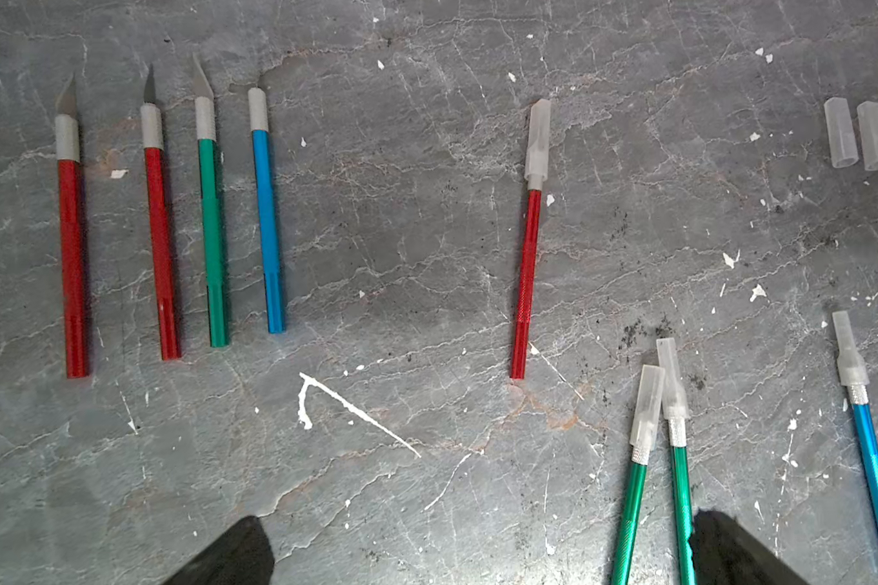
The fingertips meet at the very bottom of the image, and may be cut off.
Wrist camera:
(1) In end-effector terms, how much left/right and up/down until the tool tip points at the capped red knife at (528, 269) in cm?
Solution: 2.4 centimeters to the right, 0.1 centimeters up
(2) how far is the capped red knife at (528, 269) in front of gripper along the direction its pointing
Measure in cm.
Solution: about 14.7 centimeters
